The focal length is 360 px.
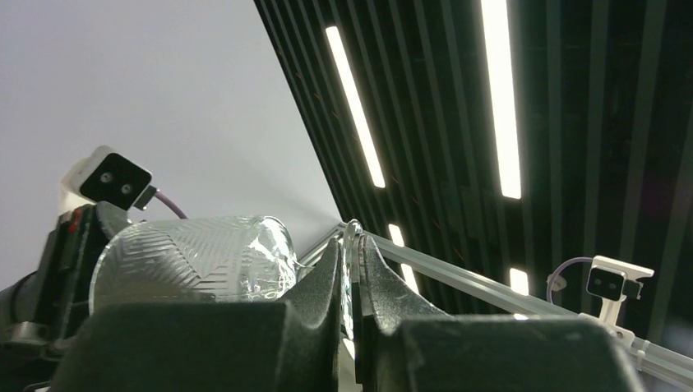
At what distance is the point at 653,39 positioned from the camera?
119.2 centimetres

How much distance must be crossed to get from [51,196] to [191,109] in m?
0.267

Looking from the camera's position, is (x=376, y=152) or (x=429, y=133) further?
(x=376, y=152)

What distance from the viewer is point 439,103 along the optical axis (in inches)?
72.78

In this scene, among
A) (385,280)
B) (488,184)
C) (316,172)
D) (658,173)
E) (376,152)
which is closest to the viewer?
(385,280)

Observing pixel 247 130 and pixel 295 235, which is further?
pixel 295 235

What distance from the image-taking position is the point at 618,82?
1.359m

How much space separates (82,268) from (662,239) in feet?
6.669

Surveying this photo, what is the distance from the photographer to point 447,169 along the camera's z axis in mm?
2073

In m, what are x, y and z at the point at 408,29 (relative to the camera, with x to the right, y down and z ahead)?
(0.311, -0.841, 1.780)

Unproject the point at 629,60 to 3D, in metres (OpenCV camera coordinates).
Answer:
(1.062, -0.509, 1.301)

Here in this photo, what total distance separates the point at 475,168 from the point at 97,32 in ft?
5.814

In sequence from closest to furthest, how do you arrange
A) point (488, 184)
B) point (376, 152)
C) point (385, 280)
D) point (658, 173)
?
point (385, 280) < point (658, 173) < point (488, 184) < point (376, 152)

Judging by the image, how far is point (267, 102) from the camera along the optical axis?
76.9cm

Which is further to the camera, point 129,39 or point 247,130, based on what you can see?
point 247,130

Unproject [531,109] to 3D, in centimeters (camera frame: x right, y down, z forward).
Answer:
(83.3, -38.8, 157.6)

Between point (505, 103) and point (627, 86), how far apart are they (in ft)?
1.473

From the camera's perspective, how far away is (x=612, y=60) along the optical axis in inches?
52.47

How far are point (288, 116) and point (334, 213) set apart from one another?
0.284m

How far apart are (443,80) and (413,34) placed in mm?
278

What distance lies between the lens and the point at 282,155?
0.819 metres

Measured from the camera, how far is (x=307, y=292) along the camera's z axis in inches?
3.38

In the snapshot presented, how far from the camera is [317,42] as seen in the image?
7.531ft
